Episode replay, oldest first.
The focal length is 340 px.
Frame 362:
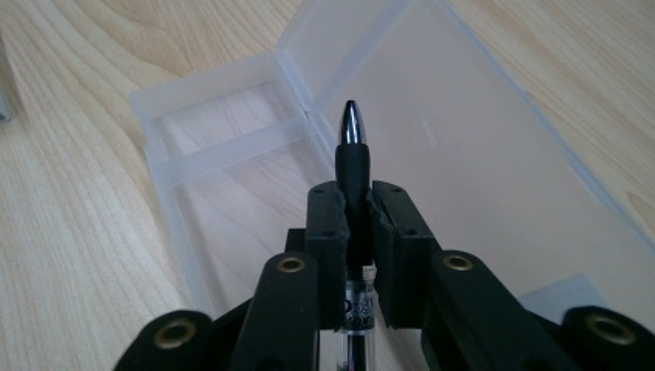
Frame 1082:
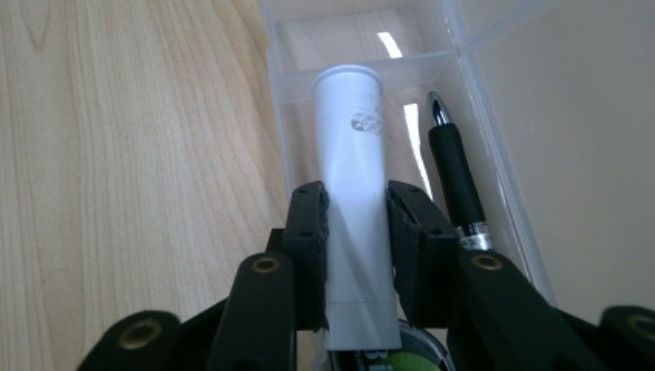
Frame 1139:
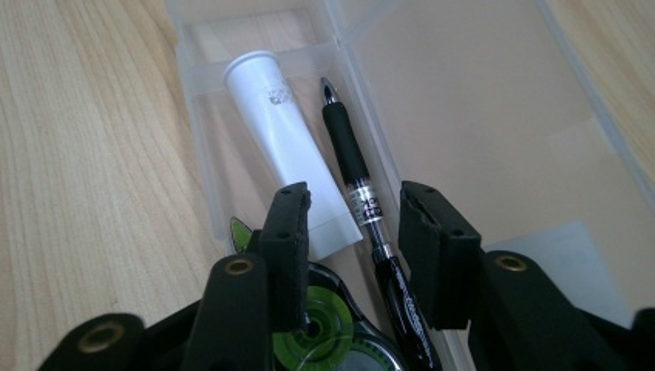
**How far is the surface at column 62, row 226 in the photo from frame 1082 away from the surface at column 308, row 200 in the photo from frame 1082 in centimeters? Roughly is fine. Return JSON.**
{"value_cm": 11}

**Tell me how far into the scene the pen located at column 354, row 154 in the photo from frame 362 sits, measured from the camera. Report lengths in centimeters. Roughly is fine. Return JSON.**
{"value_cm": 10}

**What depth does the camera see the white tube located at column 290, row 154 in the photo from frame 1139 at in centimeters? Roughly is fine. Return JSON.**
{"value_cm": 14}

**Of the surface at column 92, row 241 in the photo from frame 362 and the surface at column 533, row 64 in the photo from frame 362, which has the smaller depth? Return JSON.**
{"value": "surface at column 92, row 241 in the photo from frame 362"}

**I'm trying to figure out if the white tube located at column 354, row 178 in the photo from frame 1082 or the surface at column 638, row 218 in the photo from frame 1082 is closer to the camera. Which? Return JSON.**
{"value": "white tube located at column 354, row 178 in the photo from frame 1082"}

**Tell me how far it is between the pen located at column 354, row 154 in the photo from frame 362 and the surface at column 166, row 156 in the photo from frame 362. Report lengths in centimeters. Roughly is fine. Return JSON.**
{"value_cm": 11}

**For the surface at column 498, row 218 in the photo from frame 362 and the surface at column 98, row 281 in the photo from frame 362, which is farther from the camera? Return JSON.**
{"value": "surface at column 498, row 218 in the photo from frame 362"}

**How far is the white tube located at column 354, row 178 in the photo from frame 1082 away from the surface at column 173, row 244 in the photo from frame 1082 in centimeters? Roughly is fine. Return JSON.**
{"value_cm": 8}

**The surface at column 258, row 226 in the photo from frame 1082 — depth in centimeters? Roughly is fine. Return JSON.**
{"value_cm": 13}

